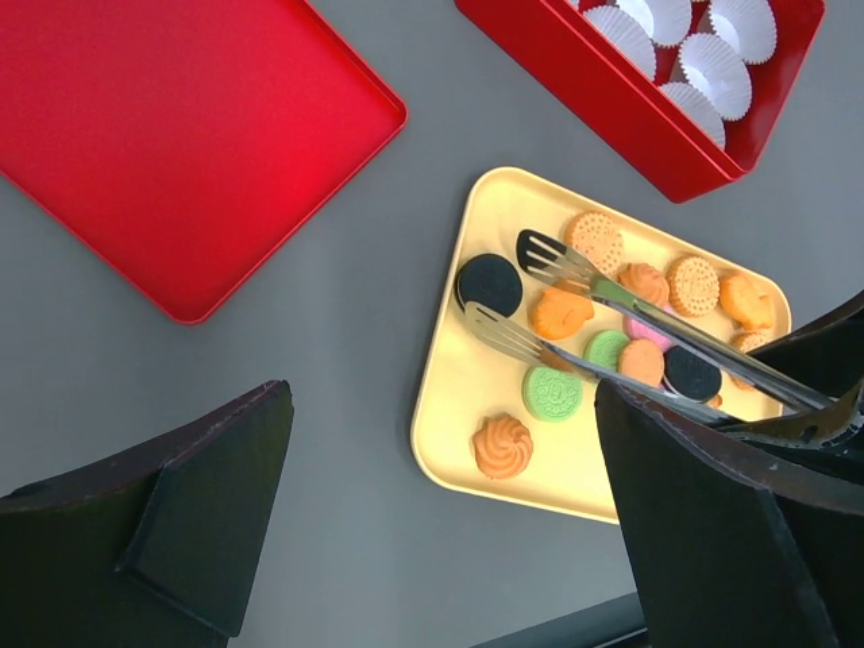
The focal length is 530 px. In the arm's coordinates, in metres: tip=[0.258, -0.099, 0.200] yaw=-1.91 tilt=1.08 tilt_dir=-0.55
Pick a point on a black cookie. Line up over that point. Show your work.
Black cookie: at (488, 280)
Spot straight below the gripper: (337, 405)
Offset right in the picture ≈ 0.094 m
Offset up in the picture ≈ 0.082 m
Picture right, in the arm's axes = (cos(yaw), sin(yaw)) = (cos(-1.91), sin(-1.91)) = (-0.333, -0.943)
Picture up, in the arm's axes = (-sin(yaw), cos(yaw)) = (0.943, -0.333)
Move = offset right × picture right + offset up × picture up = 0.094 × (-0.333, -0.943) + 0.082 × (0.943, -0.333) = (0.046, -0.116) m
Target = tip + move = (0.258, -0.099) + (0.046, -0.116) = (0.304, -0.215) m
Length of the move = √(0.046² + (-0.116)²) = 0.125 m
Lined up already (within 0.02 m)? 0.125 ≥ 0.02, so no
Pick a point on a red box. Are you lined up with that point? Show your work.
Red box: at (544, 34)
Spot straight below the gripper: (337, 405)
Offset right in the picture ≈ 0.125 m
Offset up in the picture ≈ 0.250 m
Picture right, in the arm's axes = (cos(yaw), sin(yaw)) = (cos(-1.91), sin(-1.91)) = (-0.333, -0.943)
Picture up, in the arm's axes = (-sin(yaw), cos(yaw)) = (0.943, -0.333)
Move = offset right × picture right + offset up × picture up = 0.125 × (-0.333, -0.943) + 0.250 × (0.943, -0.333) = (0.194, -0.201) m
Target = tip + move = (0.258, -0.099) + (0.194, -0.201) = (0.452, -0.300) m
Length of the move = √(0.194² + (-0.201)²) = 0.279 m
Lined up (within 0.02 m)? 0.279 ≥ 0.02, so no
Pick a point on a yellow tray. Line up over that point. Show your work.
Yellow tray: at (473, 384)
Spot straight below the gripper: (337, 405)
Offset right in the picture ≈ 0.089 m
Offset up in the picture ≈ 0.015 m
Picture right, in the arm's axes = (cos(yaw), sin(yaw)) = (cos(-1.91), sin(-1.91)) = (-0.333, -0.943)
Picture up, in the arm's axes = (-sin(yaw), cos(yaw)) = (0.943, -0.333)
Move = offset right × picture right + offset up × picture up = 0.089 × (-0.333, -0.943) + 0.015 × (0.943, -0.333) = (-0.015, -0.089) m
Target = tip + move = (0.258, -0.099) + (-0.015, -0.089) = (0.243, -0.188) m
Length of the move = √((-0.015)² + (-0.089)²) = 0.090 m
Lined up already (within 0.02 m)? 0.090 ≥ 0.02, so no
